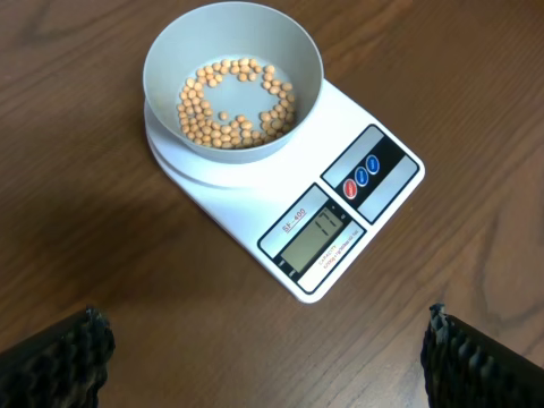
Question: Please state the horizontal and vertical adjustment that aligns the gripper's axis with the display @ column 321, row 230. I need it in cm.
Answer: 3.9 cm right, then 6.8 cm down

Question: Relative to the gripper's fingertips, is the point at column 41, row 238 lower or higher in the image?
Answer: higher

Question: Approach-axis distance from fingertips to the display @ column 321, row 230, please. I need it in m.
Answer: 0.172 m

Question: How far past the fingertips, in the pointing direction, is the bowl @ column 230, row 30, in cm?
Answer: 23.7 cm

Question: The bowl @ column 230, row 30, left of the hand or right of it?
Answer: left

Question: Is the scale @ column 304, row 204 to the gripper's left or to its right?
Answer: right

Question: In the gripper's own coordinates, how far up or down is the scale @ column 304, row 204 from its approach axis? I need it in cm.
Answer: 5.2 cm down

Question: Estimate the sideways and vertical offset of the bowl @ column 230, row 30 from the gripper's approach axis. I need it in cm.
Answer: 3.0 cm left, then 6.9 cm up

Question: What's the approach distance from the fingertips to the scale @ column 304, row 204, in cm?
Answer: 18.3 cm

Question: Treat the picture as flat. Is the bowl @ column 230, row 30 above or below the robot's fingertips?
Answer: above

